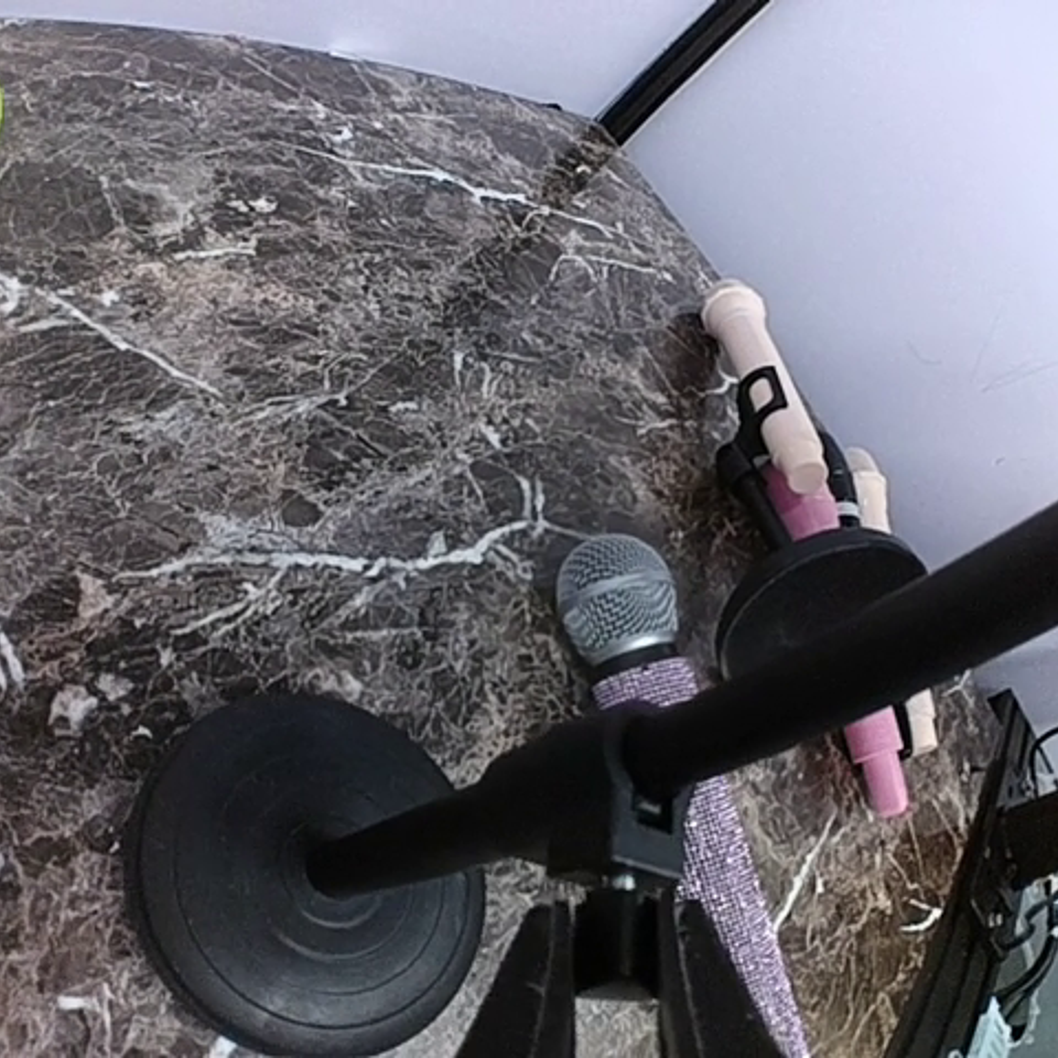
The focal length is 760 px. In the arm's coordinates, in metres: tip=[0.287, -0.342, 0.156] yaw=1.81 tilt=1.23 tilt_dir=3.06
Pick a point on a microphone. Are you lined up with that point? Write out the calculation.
Microphone: pixel (613, 578)
Going straight down, the gripper lands at: (296, 969)
Offset right in the picture ~ 0.087 m
Offset up in the picture ~ 0.155 m
Picture right, in the arm's axes = (cos(yaw), sin(yaw)) = (cos(1.81), sin(1.81)) = (-0.237, 0.972)
Picture up, in the arm's axes = (-sin(yaw), cos(yaw)) = (-0.972, -0.237)
Move = offset right * picture right + offset up * picture up = 0.087 * (-0.237, 0.972) + 0.155 * (-0.972, -0.237) = (-0.171, 0.048) m
New position = tip + move = (0.287, -0.342) + (-0.171, 0.048) = (0.116, -0.294) m
Length of the move = sqrt((-0.171)**2 + 0.048**2) = 0.178 m
Lined up (within 0.02 m)? 0.178 >= 0.02, so no
